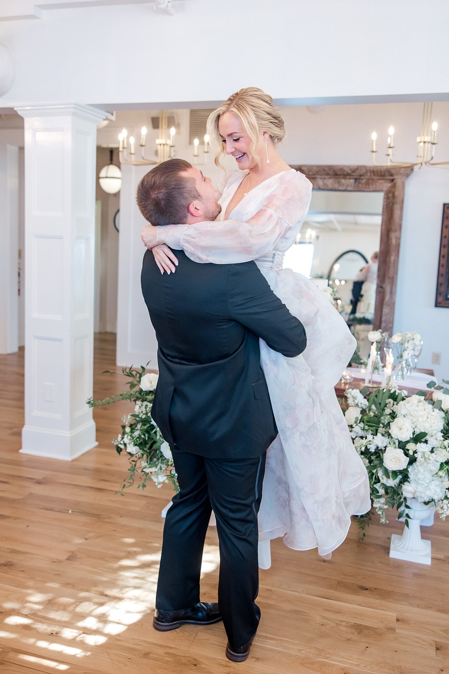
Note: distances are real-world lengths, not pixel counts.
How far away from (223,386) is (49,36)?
2.76m

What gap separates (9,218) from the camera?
6867mm

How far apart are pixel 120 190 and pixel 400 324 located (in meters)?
4.03

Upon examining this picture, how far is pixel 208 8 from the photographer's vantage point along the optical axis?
2.97m

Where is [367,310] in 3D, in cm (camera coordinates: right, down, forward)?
(139, -26, 547)

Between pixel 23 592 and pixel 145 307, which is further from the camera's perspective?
pixel 145 307

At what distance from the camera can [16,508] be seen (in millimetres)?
2902

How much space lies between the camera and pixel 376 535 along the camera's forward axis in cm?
281

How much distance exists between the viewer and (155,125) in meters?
6.13

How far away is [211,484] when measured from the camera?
5.80 feet

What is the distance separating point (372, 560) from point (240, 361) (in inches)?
56.4

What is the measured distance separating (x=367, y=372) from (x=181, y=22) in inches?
86.6

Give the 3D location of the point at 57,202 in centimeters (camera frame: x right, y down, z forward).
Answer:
(-101, -81, 343)

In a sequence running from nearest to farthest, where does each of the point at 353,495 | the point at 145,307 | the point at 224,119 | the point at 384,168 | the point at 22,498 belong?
the point at 224,119
the point at 353,495
the point at 22,498
the point at 384,168
the point at 145,307

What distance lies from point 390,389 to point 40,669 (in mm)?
1785

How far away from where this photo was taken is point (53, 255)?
349cm

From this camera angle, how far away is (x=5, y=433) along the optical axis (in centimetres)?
404

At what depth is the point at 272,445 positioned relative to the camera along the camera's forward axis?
1967 mm

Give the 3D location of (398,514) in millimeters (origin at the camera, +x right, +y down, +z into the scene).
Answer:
(851, 867, 2773)

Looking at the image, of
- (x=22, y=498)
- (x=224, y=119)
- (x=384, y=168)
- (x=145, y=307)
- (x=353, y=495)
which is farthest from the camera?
(x=145, y=307)

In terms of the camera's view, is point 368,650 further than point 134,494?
No

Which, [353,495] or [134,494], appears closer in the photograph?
[353,495]

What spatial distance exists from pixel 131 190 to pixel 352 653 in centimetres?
533
